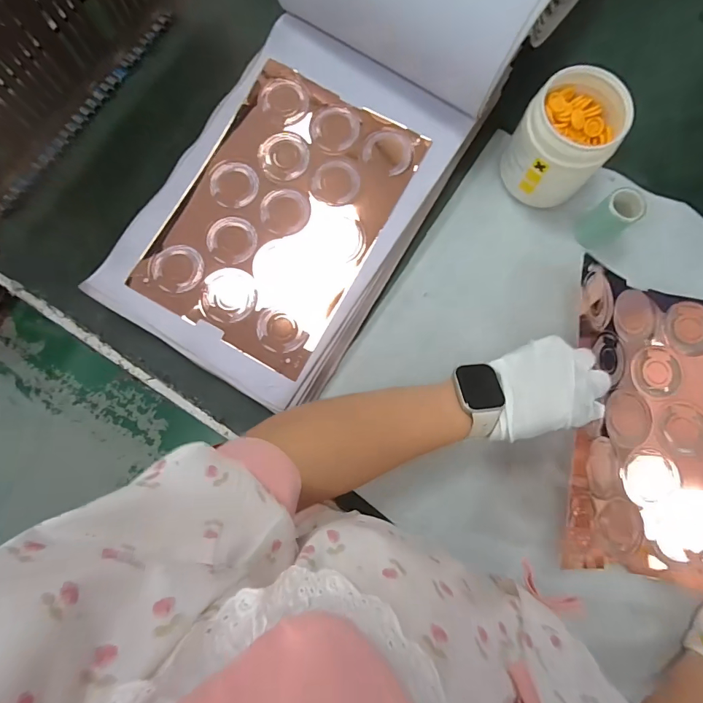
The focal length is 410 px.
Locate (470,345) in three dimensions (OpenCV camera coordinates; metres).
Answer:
(0.130, -0.007, 0.447)

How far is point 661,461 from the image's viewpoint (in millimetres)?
425

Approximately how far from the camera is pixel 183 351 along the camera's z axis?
0.427 metres

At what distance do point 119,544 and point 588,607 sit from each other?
1.399ft

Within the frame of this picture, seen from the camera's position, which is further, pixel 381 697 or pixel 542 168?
pixel 542 168

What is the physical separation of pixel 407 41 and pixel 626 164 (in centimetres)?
30.7

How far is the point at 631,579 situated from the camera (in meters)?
0.408

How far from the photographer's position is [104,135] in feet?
1.664

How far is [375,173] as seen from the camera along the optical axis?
0.450 m

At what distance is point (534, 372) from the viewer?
0.340 m

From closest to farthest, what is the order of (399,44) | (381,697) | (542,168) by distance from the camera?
(381,697)
(542,168)
(399,44)

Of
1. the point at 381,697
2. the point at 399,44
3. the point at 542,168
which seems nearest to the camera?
the point at 381,697

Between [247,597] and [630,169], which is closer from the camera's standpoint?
[247,597]

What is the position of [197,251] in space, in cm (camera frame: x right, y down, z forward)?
(-16.5, -10.7, 43.7)

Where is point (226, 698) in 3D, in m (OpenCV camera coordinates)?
(-0.043, 0.119, 0.139)

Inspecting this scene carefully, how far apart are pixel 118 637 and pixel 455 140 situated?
0.493 metres

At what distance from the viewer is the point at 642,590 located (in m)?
0.405

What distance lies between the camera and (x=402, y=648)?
164mm

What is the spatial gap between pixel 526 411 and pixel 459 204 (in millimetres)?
270

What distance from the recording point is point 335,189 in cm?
45.0

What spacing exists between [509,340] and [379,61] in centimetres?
34.8

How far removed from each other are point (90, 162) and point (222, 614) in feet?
1.824
